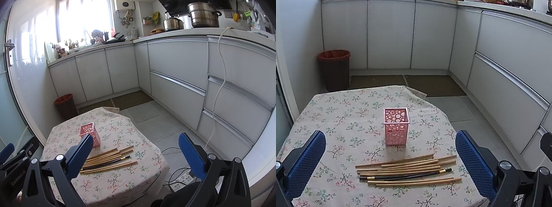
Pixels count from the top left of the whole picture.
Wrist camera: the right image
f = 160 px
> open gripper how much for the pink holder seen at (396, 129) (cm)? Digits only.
6.8
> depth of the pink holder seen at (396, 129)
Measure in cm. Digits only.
45.4
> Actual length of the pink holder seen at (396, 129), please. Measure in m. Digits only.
0.122
